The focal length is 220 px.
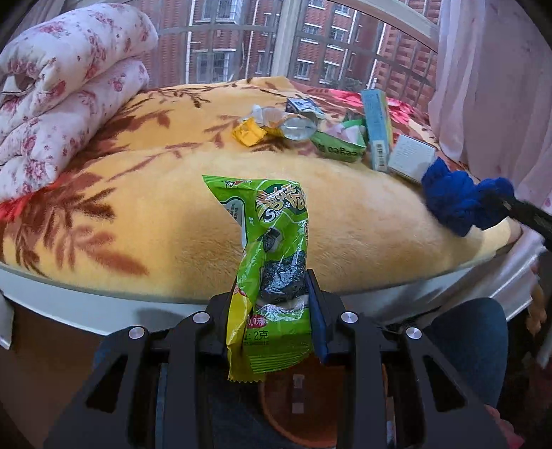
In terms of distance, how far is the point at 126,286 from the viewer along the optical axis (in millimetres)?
147

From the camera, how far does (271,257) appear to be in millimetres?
105

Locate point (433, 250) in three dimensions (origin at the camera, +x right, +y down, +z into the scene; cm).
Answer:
(18.7, 3.1, 20.8)

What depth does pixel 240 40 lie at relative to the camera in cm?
56.9

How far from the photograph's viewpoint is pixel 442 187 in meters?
0.21

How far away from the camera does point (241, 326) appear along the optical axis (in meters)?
0.07

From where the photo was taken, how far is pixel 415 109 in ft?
2.39

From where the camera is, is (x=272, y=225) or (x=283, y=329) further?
(x=272, y=225)

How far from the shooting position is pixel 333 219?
0.20 m

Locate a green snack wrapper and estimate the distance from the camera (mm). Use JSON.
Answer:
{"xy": [271, 243], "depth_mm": 108}

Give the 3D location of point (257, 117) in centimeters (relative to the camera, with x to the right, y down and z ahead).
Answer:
(-3.2, -18.2, 33.8)

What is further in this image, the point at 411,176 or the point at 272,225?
the point at 411,176

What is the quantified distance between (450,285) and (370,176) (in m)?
0.47

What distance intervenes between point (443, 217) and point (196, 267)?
0.29 meters

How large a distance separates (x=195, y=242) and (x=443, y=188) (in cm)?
28.1

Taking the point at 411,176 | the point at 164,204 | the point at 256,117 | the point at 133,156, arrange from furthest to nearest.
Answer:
the point at 256,117 → the point at 411,176 → the point at 133,156 → the point at 164,204

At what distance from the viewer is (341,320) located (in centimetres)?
7.5

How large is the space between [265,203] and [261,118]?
0.869 feet
